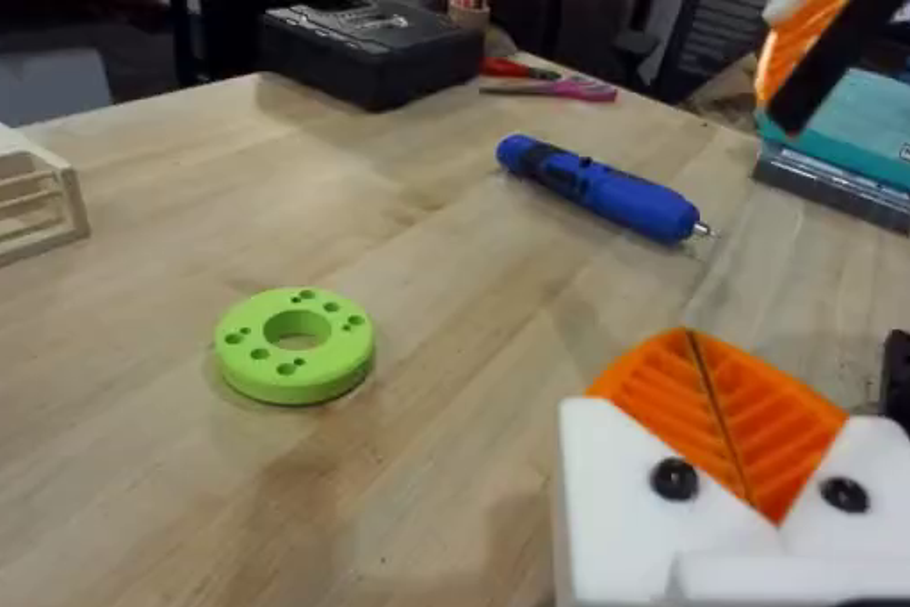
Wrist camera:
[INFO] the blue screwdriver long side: 0.218 meters
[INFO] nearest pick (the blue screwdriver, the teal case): the blue screwdriver
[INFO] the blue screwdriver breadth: 0.046 meters
